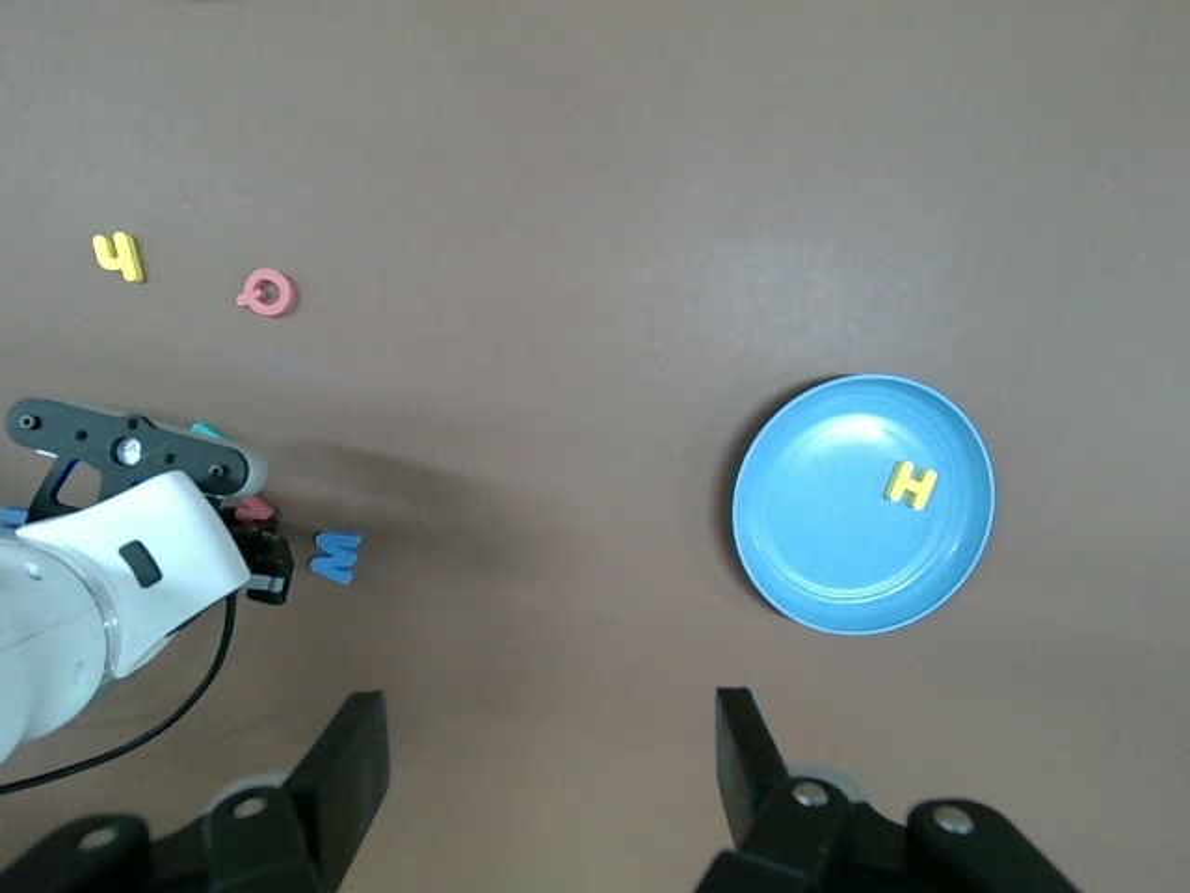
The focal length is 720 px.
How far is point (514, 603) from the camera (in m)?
0.554
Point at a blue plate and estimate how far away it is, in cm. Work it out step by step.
Position in the image: (837, 540)
Opposite edges: (803, 624), (923, 385)
Span in the image = sqrt((923 - 803)^2 + (624 - 385)^2) = 267 px
Actual span ≈ 19.8 cm
Depth = focal length * actual span / span in the image = 720 * 19.8 / 267 = 53.4 cm
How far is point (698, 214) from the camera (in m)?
0.517
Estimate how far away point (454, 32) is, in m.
0.492
